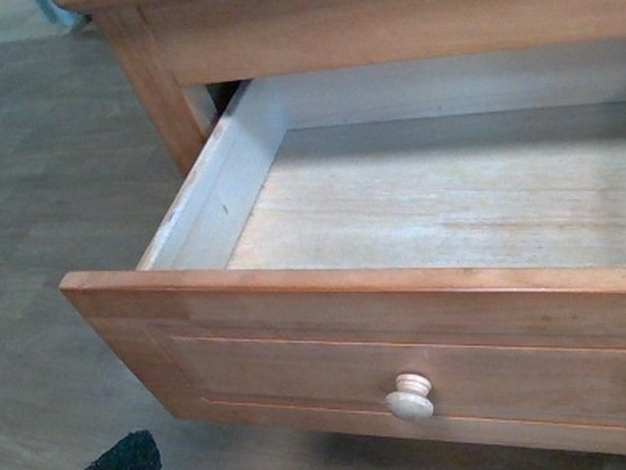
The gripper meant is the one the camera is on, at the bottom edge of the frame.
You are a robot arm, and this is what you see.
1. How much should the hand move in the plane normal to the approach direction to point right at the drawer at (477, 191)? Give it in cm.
right: 8.4 cm and down: 8.6 cm
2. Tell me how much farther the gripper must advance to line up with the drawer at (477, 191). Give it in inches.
14.4 in
